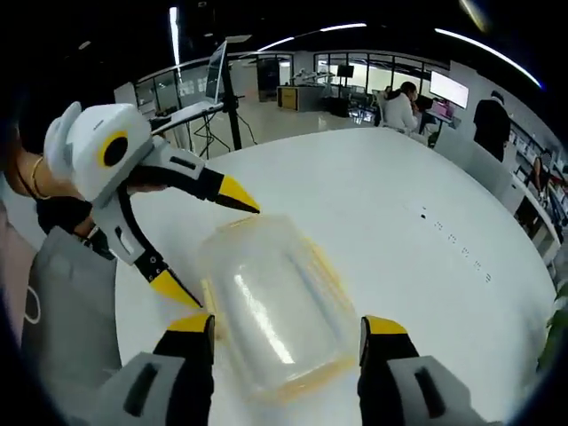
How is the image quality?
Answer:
Wide-angle, slightly soft, with dark corners.
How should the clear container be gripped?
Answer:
Gently, by its rim, without squeezing hard.
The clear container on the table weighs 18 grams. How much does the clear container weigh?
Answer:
The clear container weighs 18 grams.
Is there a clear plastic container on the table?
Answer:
Yes, there is.
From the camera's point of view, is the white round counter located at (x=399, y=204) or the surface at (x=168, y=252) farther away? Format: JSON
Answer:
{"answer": "white round counter located at (x=399, y=204)"}
